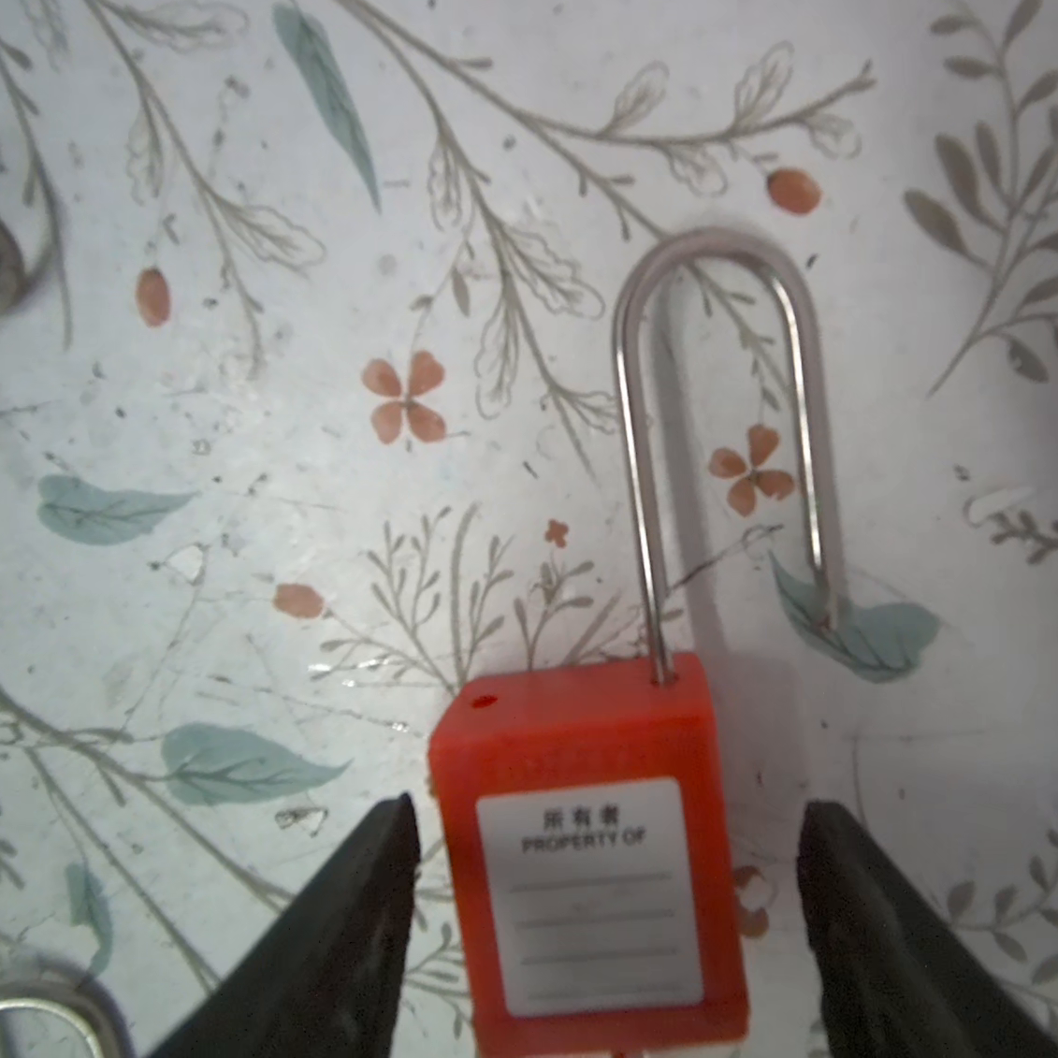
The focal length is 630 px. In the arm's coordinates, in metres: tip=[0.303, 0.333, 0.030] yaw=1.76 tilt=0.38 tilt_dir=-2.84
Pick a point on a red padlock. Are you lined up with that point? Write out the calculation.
Red padlock: at (595, 860)
Going straight down, the gripper lands at: (604, 837)
Error right in the picture ≈ 0.000 m
Error up in the picture ≈ 0.003 m
Picture right, in the arm's axes = (cos(yaw), sin(yaw)) = (cos(1.76), sin(1.76)) = (-0.188, 0.982)
Picture up, in the arm's axes = (-sin(yaw), cos(yaw)) = (-0.982, -0.188)
Move = error right × picture right + error up × picture up = 0.000 × (-0.188, 0.982) + 0.003 × (-0.982, -0.188) = (-0.003, -0.001) m
New position = tip + move = (0.303, 0.333) + (-0.003, -0.001) = (0.300, 0.332) m
Distance to move = √((-0.003)² + (-0.001)²) = 0.003 m
Lined up (within 0.02 m)? 0.003 < 0.02, so yes
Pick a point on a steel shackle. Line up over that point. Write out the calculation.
Steel shackle: at (710, 241)
Going straight down, the gripper lands at: (604, 837)
Error right in the picture ≈ 0.016 m
Error up in the picture ≈ 0.083 m
Picture right, in the arm's axes = (cos(yaw), sin(yaw)) = (cos(1.76), sin(1.76)) = (-0.188, 0.982)
Picture up, in the arm's axes = (-sin(yaw), cos(yaw)) = (-0.982, -0.188)
Move = error right × picture right + error up × picture up = 0.016 × (-0.188, 0.982) + 0.083 × (-0.982, -0.188) = (-0.085, 0.000) m
New position = tip + move = (0.303, 0.333) + (-0.085, 0.000) = (0.218, 0.333) m
Distance to move = √((-0.085)² + 0.000²) = 0.085 m
Lined up before the move (within 0.02 m)? 0.085 ≥ 0.02, so no
